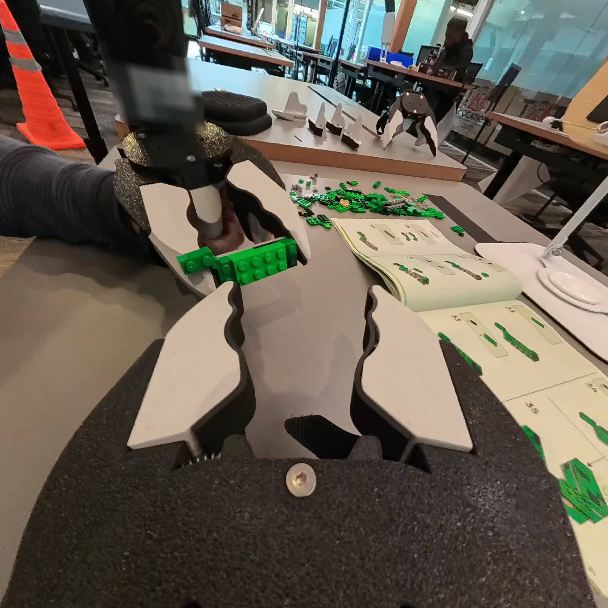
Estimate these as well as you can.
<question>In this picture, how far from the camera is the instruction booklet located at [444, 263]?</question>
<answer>312 mm</answer>
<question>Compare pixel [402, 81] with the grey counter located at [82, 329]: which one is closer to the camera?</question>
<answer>the grey counter located at [82, 329]</answer>
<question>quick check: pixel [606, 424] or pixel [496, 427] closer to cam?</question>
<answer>pixel [496, 427]</answer>
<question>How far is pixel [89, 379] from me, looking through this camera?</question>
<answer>166 mm</answer>
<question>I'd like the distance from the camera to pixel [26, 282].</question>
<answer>209 mm</answer>
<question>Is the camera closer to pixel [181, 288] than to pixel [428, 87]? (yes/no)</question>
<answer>yes</answer>
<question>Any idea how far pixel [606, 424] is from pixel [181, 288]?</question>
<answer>378 mm</answer>
